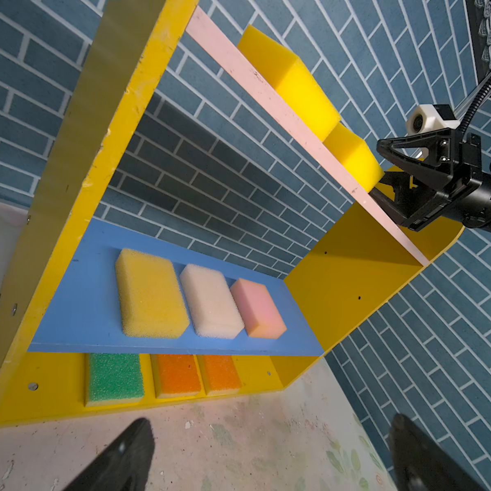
How far are the tips of the gripper jaws from the blue board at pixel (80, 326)? In inches, please.
10
Is the green sponge at pixel (113, 374) to your left, gripper-wise? Yes or no?
yes
How should I move, left or right, to get my gripper in line with the pink sponge at pixel (255, 304)?
left
How much more must the gripper move forward for its fingers to be level with the green sponge at pixel (113, 374)? In inches, please.
9
